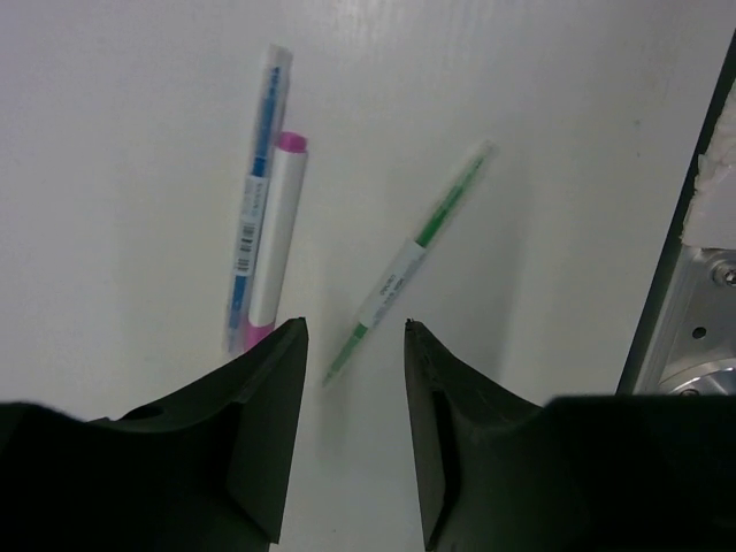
Query: Say how far the blue pen at column 255, row 196 is from the spot at pixel column 541, row 67. (in cm)
Result: Approx. 13.2 cm.
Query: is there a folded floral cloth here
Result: No.
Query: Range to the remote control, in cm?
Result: I can't answer that: there isn't a remote control in the photo.
Query: Distance, the spot at pixel column 31, row 87 to the spot at pixel column 562, row 62, in cm?
Result: Approx. 22.6 cm.
Query: I'd like the distance from the camera to the pink marker. (in cm)
Result: Approx. 20.9 cm.
